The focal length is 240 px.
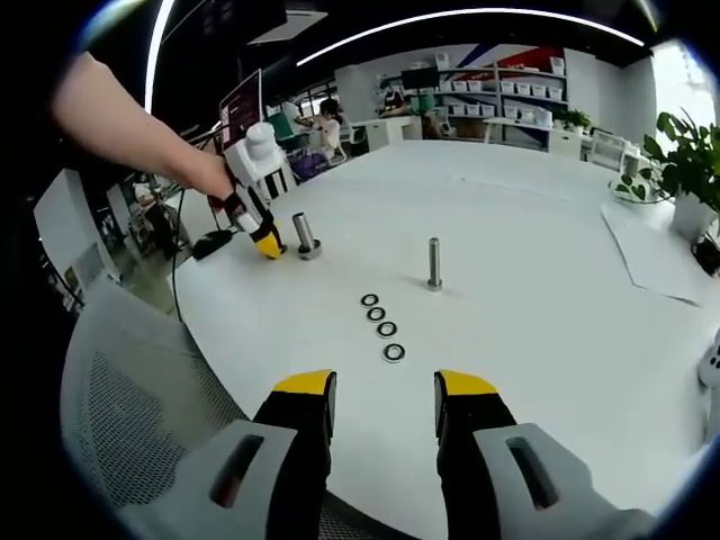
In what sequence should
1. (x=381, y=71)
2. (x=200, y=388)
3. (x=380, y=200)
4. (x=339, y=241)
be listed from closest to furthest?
(x=200, y=388) → (x=339, y=241) → (x=380, y=200) → (x=381, y=71)

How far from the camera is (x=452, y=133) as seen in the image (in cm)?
403.6

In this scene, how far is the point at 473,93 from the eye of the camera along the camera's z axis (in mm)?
3562

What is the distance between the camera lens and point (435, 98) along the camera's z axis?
13.509ft

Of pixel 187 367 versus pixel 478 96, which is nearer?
pixel 187 367

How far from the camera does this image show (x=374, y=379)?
0.602ft

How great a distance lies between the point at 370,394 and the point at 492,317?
13.4 centimetres

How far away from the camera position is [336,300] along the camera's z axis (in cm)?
26.7

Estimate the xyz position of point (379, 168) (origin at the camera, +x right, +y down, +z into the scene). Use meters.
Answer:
(0.013, -0.316, 0.699)

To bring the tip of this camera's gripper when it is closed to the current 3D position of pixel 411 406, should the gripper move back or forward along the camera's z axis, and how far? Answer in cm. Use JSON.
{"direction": "forward", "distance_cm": 3.2}

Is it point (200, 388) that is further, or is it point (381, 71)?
point (381, 71)

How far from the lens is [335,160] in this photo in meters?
2.46

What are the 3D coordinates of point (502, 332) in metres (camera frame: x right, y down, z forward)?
(0.118, 0.059, 0.194)

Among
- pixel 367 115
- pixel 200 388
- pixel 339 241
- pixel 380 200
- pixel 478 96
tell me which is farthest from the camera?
pixel 367 115

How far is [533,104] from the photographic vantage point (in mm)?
2898

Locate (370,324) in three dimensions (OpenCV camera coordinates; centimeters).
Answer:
(-0.5, 5.5, 23.2)

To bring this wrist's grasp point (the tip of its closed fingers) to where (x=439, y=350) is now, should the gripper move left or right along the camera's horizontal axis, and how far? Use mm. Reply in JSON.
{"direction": "right", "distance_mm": 44}

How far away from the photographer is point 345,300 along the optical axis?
0.869 feet

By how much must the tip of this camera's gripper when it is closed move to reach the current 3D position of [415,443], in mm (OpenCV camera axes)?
(17, 69, 7)

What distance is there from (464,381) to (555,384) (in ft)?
0.41

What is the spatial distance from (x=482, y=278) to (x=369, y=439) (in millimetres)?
204

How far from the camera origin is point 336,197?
54.1 cm

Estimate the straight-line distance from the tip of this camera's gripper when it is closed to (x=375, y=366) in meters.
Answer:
0.07

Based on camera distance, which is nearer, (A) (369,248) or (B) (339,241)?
(A) (369,248)

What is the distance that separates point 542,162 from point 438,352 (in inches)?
31.29

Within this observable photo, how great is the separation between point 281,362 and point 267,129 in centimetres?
28.0

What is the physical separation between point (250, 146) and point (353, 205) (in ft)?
0.86
